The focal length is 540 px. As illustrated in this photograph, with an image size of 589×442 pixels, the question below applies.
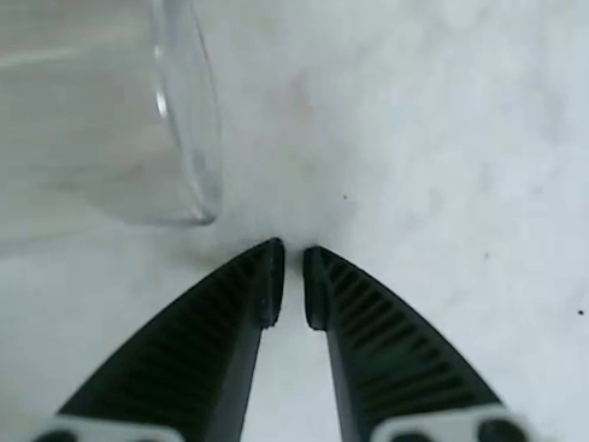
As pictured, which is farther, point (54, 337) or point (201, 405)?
point (54, 337)

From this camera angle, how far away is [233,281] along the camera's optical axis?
0.405 ft

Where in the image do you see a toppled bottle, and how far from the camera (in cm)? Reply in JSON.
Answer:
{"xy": [64, 93], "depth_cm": 13.0}

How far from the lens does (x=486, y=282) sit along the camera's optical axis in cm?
15.4

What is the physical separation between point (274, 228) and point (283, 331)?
0.031 m

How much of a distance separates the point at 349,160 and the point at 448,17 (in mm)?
42

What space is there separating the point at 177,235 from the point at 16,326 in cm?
5.1

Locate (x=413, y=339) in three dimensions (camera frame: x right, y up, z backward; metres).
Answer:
(0.023, -0.023, -0.103)

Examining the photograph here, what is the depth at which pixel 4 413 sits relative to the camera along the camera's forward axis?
0.161 metres

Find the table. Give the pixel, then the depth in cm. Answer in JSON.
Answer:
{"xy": [510, 93], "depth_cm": 13.6}

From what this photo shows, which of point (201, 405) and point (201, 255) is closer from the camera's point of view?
point (201, 405)

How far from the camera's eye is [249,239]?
0.146 metres

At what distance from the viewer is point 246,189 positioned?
5.57 inches

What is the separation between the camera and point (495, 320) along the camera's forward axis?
0.158 meters

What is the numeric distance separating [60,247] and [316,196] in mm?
67

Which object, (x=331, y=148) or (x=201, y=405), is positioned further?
(x=331, y=148)

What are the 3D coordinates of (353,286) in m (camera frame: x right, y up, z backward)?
(0.013, -0.015, -0.122)

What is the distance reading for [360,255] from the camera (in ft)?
0.490

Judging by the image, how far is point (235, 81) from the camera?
131 millimetres
